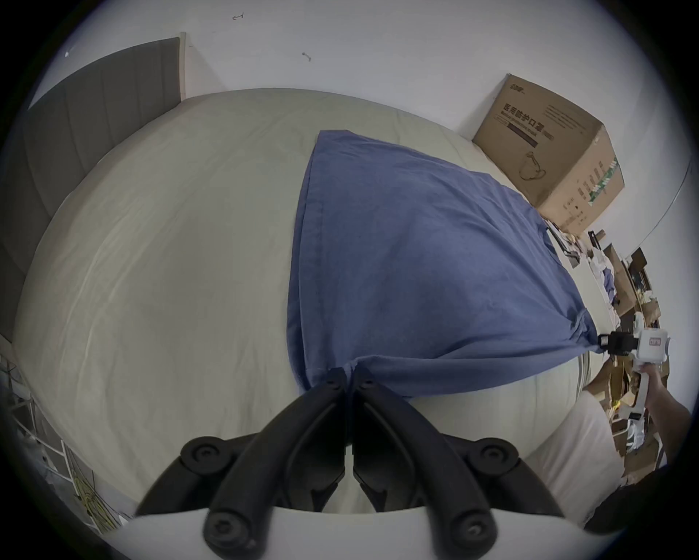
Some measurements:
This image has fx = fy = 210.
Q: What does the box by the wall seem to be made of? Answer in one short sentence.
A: It seems to be made of brown cardboard.
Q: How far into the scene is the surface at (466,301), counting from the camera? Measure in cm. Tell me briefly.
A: It's 19.4cm away.
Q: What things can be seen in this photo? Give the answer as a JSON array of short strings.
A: ["bed", "headboard", "blue cloth", "cardboard box", "black gripper jaws", "second hand-held gripper", "person", "wall"]
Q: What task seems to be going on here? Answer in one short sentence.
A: Two grippers seem to be folding or spreading out a blue cloth on a bed.
